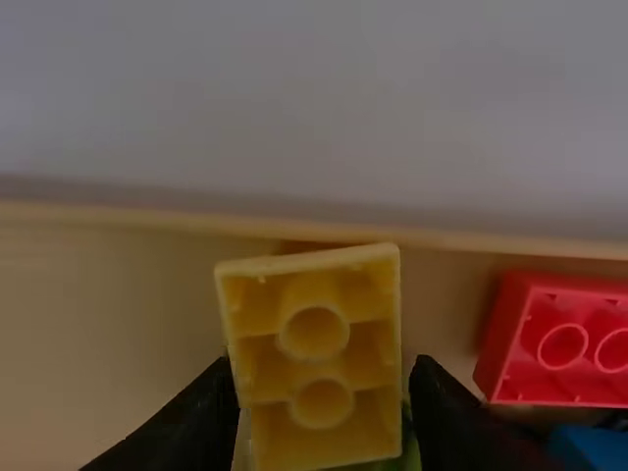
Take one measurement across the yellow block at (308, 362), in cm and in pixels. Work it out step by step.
Physical size ≈ 3.5 cm
Edge pixels: (233, 371), (401, 353)
Size in pixels = √((401 − 233)² + (371 − 353)²) = 169 px
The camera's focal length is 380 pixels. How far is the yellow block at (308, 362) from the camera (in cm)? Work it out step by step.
Depth = focal length × physical size ÷ size in pixels = 380 × 3.5 ÷ 169 = 7.9 cm
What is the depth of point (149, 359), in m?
0.094
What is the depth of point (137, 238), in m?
0.084
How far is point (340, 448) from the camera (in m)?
0.083
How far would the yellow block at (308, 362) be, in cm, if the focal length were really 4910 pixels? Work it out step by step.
Depth = focal length × physical size ÷ size in pixels = 4910 × 3.5 ÷ 169 = 101.7 cm
